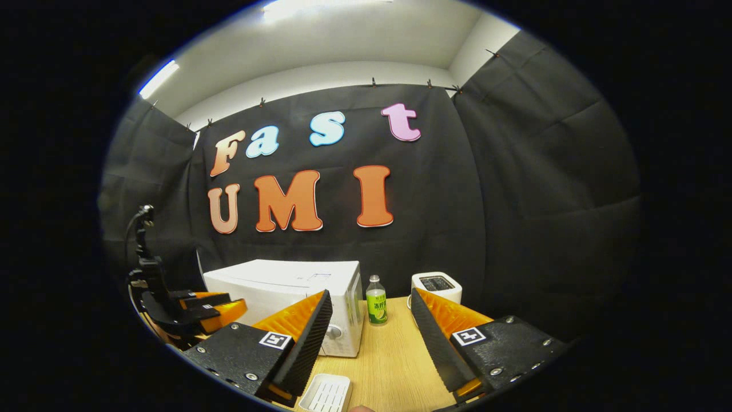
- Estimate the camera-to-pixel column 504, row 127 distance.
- 547 mm
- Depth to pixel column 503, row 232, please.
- 622 mm
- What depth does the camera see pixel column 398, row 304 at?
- 614 mm
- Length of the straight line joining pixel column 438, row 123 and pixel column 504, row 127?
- 346 mm
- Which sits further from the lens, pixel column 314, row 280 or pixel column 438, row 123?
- Pixel column 438, row 123
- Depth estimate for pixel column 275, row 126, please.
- 785 mm
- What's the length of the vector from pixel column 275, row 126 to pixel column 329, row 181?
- 489 mm
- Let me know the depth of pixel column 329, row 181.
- 746 mm
